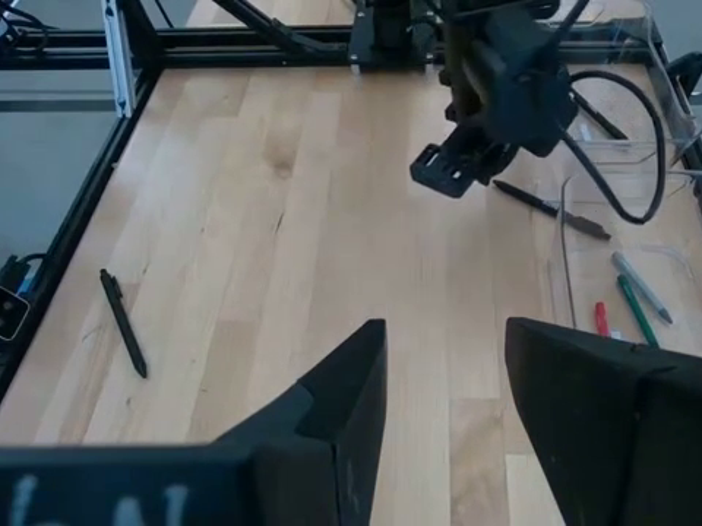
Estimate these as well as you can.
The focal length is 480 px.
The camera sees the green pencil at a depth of 49.4 cm.
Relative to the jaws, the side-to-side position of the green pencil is 21.3 cm right.
